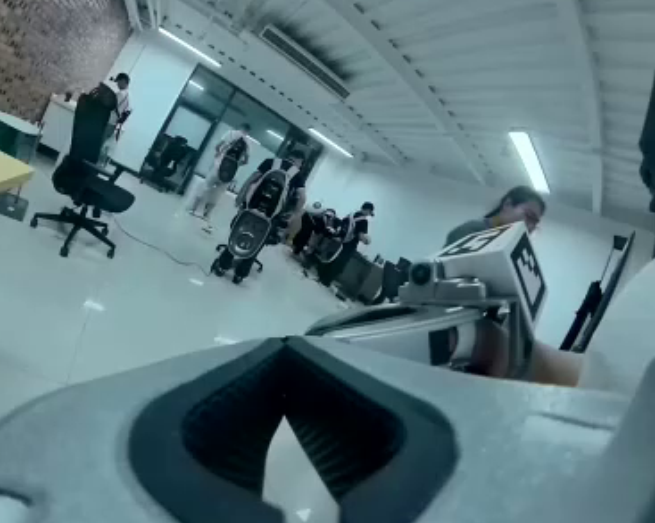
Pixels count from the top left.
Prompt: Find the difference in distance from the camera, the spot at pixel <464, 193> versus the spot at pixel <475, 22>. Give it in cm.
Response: 259 centimeters

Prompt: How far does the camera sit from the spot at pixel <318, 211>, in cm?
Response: 458 centimeters

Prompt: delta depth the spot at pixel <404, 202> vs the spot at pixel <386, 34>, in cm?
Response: 257 centimeters

